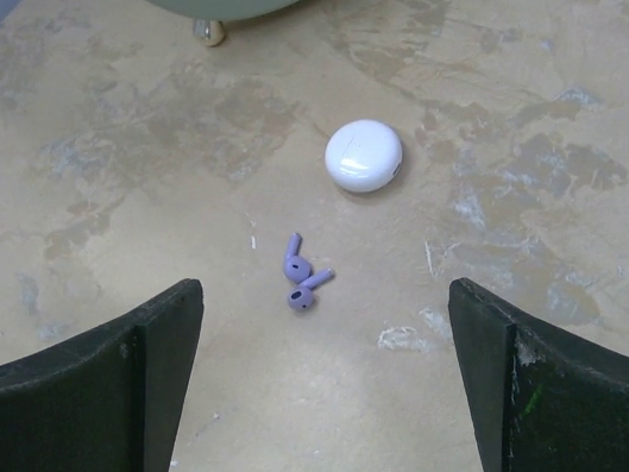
Distance, the white puck at [363, 156] to the point at [497, 215], in cm? Reply in plain English. Approximately 8.8 cm.
Distance, the table at [559, 90] to the point at [39, 382], in cm? Reply in plain English. Approximately 31.9 cm.
Distance, the point at [80, 245] to the point at [563, 178], in cm? Reply in plain English. Approximately 33.5 cm.
Distance, the point at [247, 407] to the point at [257, 150], in cm? Reply in plain English. Approximately 17.6 cm.
